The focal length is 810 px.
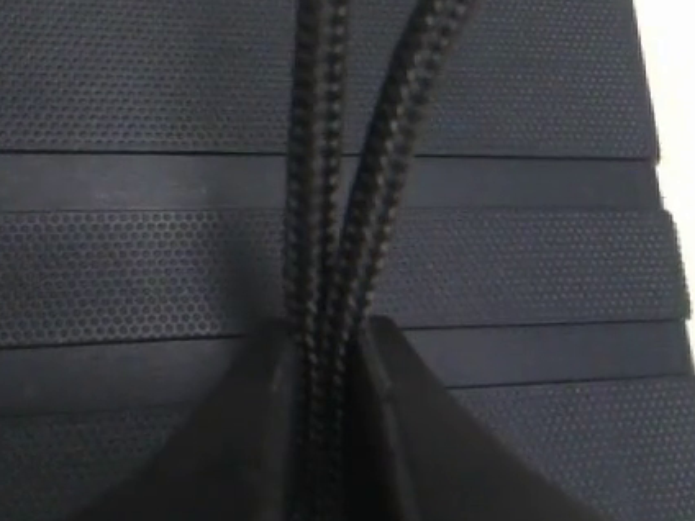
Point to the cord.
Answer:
(341, 76)

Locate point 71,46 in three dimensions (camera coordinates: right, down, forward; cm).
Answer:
(-5.5, -4.2, 15.5)

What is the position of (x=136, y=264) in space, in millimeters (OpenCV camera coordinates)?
(-39, 1, 149)

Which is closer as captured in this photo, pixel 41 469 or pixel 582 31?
pixel 41 469

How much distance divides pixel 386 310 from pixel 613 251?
0.054 meters

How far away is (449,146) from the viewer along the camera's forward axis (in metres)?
0.175

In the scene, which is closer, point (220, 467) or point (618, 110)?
point (220, 467)

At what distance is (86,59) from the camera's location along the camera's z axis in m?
0.156

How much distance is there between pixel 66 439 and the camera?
139 millimetres

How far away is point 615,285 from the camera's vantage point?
17.9 cm

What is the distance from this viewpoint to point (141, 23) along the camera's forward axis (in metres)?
0.160

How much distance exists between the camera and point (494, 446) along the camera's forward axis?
0.084 m

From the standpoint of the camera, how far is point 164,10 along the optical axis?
162 millimetres

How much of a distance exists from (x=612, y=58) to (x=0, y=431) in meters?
0.152

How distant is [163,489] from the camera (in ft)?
0.235

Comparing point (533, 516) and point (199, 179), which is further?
point (199, 179)

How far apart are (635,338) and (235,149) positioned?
0.306ft

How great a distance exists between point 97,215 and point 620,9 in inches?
5.18
